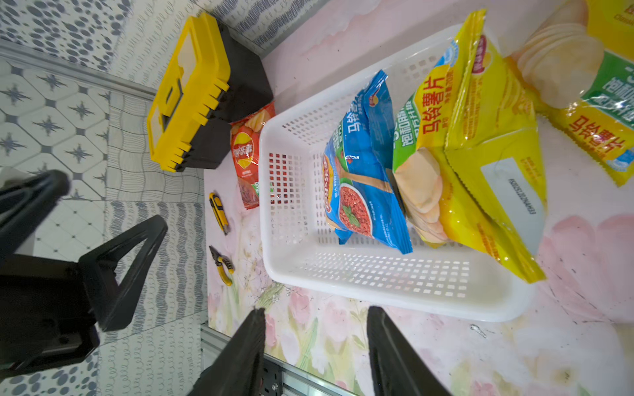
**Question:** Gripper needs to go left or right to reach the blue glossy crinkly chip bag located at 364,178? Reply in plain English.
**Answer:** In this image, the blue glossy crinkly chip bag located at 364,178 sits on the gripper's right.

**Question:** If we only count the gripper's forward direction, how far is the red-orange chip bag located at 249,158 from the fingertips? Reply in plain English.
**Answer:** Moving straight along its axis, the tool tip reaches the level of the red-orange chip bag located at 249,158 after 39.8cm.

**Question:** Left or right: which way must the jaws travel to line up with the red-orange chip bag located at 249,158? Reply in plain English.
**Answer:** Relative to the end effector, the red-orange chip bag located at 249,158 falls on the left.

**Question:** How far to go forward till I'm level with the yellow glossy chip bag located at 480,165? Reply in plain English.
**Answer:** For the fingertips to be even with the yellow glossy chip bag located at 480,165, the arm must advance 9.1cm.

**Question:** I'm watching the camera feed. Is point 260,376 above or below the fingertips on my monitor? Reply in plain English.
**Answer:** Point 260,376 appears below the fingertips in the image.

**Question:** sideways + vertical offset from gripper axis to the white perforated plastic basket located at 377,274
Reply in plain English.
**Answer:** To center the white perforated plastic basket located at 377,274 on the tool axis, the gripper moves 8.4cm right and 13.5cm down.

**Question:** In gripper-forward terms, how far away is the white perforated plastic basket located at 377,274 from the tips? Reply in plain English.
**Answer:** To be level with the white perforated plastic basket located at 377,274, the gripper must still advance 15.9cm.

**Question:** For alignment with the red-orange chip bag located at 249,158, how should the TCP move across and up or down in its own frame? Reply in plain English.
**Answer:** The in-plane displacement from the gripper axis to the red-orange chip bag located at 249,158 amounts to 14.4cm left and 6.2cm down.

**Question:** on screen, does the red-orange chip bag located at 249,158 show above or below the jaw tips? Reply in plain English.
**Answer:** In the picture, the red-orange chip bag located at 249,158 is above the jaw tips.

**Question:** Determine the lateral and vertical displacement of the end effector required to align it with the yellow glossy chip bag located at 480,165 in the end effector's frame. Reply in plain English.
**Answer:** The in-plane displacement from the gripper axis to the yellow glossy chip bag located at 480,165 amounts to 11.9cm right and 3.3cm up.

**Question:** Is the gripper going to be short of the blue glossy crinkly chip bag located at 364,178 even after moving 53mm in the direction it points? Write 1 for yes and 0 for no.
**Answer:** 1

